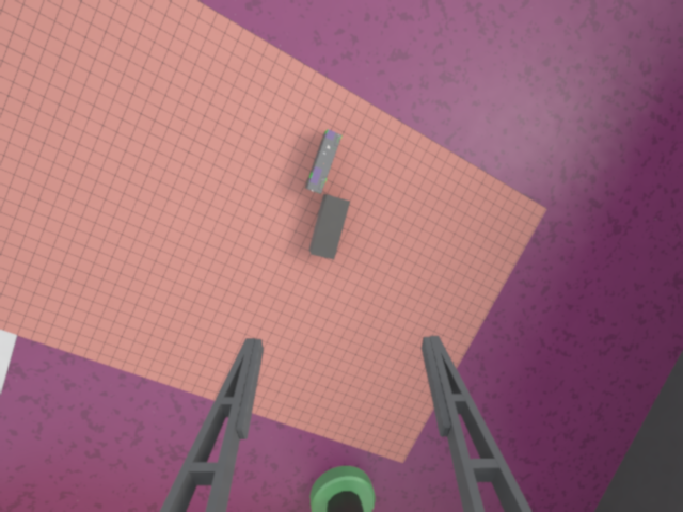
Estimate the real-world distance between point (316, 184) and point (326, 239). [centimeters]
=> 6.3
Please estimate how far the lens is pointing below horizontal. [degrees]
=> 74
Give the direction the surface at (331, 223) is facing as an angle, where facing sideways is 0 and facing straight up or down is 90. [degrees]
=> 90
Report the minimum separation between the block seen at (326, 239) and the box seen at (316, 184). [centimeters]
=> 0.6
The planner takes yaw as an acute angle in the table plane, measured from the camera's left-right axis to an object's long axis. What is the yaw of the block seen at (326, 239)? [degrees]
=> 74
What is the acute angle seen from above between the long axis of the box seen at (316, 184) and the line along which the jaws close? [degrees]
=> 69
